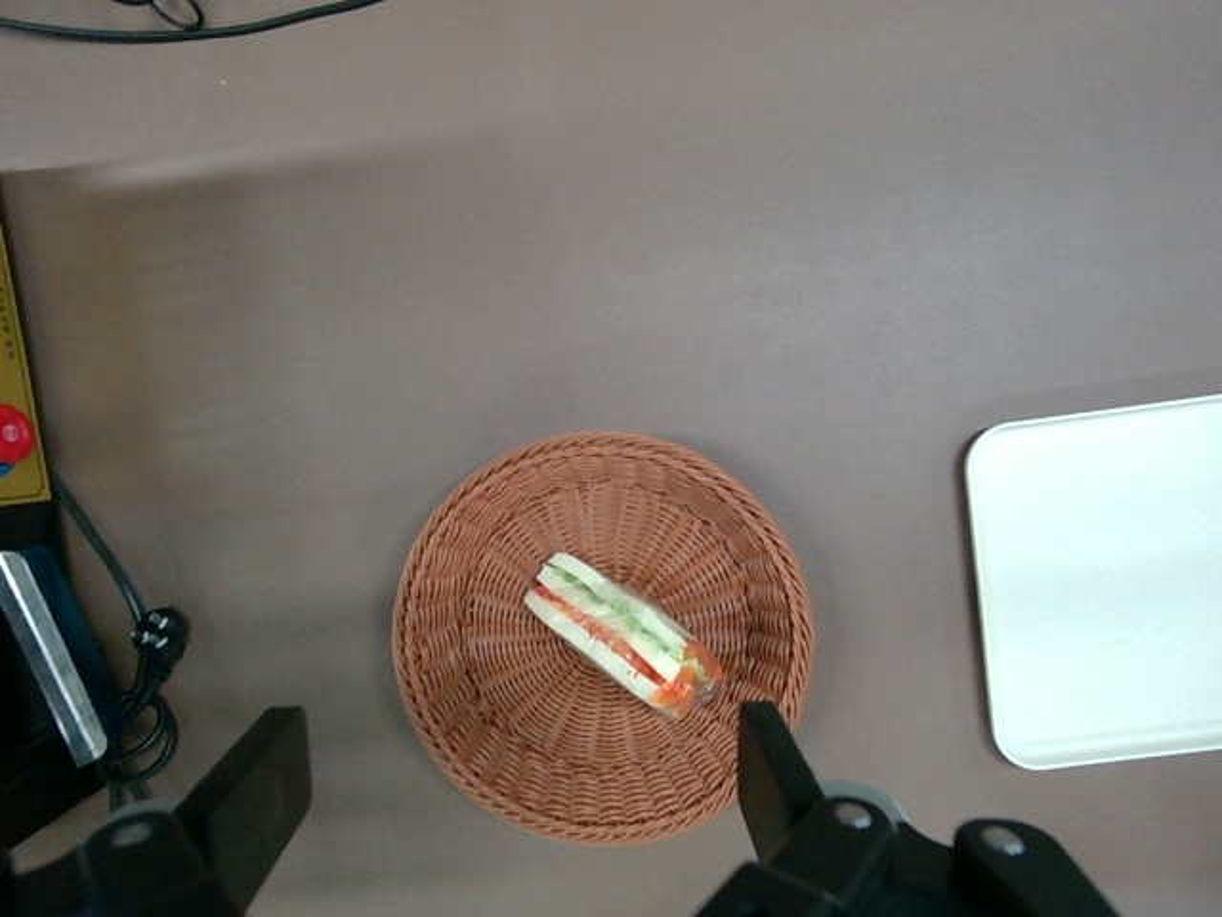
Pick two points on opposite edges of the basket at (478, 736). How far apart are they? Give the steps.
Physical size ~ 28.9 cm
Edge pixels: (471, 795), (728, 477)
Size in the image = sqrt((728 - 471)**2 + (795 - 477)**2) = 409 px
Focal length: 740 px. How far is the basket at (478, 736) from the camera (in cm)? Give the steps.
Depth = focal length * physical size / size in the image = 740 * 28.9 / 409 = 52.3 cm
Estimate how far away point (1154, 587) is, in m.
0.557
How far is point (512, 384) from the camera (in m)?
0.565
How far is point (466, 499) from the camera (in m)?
0.516
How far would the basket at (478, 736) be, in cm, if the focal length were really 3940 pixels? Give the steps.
Depth = focal length * physical size / size in the image = 3940 * 28.9 / 409 = 278.4 cm
